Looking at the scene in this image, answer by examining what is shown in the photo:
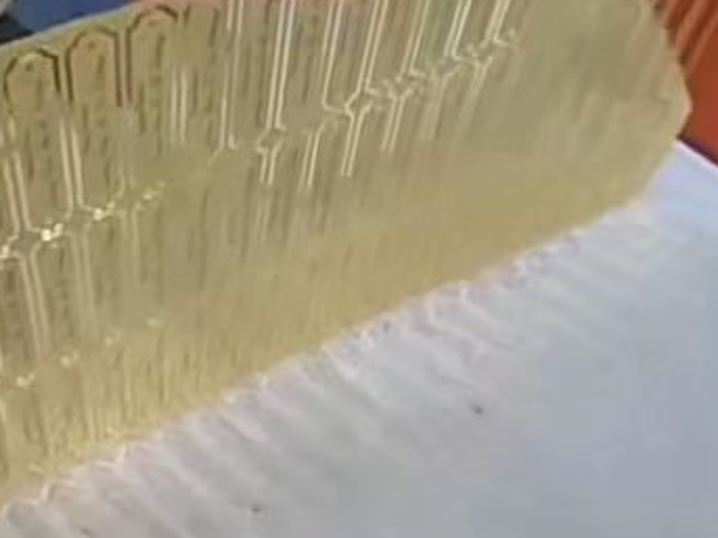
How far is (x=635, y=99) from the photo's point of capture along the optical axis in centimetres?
41.8

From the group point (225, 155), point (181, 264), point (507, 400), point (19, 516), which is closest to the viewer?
point (225, 155)

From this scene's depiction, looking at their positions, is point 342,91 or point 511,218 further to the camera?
point 511,218

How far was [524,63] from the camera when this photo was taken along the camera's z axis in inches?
13.94

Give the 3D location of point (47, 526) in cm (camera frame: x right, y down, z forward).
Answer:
(-9.8, 8.1, 38.2)

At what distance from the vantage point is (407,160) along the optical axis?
36.2 cm

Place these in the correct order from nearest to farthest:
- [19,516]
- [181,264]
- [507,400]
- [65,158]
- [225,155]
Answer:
[65,158], [225,155], [181,264], [19,516], [507,400]

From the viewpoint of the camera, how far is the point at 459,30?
12.75 inches

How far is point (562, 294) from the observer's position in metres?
0.46

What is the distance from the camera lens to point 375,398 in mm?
425

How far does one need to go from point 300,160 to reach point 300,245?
0.153ft

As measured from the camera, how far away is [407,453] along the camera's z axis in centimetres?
41.5

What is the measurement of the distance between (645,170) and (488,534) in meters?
0.15

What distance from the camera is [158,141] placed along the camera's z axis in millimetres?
284

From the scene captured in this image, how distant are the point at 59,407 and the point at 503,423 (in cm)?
15.1

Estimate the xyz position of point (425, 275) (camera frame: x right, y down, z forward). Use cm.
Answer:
(2.4, 0.2, 44.2)

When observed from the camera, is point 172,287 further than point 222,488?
No

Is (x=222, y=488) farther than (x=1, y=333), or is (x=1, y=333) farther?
(x=222, y=488)

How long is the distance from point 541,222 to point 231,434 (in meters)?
0.14

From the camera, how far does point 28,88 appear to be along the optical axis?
247mm

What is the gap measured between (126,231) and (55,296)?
26 mm

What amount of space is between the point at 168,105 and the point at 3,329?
0.257 feet

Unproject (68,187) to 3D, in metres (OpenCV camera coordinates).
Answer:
(-0.066, -0.019, 0.280)
